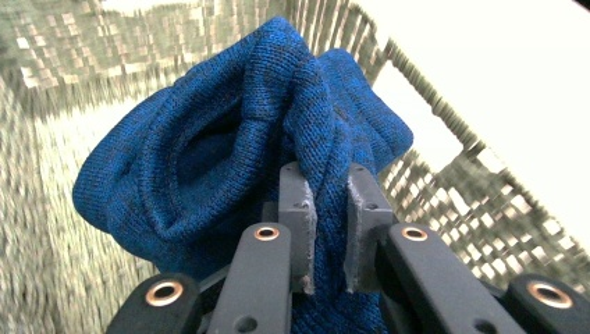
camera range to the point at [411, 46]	395 mm
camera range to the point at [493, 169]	162 mm
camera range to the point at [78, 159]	238 mm
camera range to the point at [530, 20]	481 mm
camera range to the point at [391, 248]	70 mm
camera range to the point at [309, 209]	80 mm
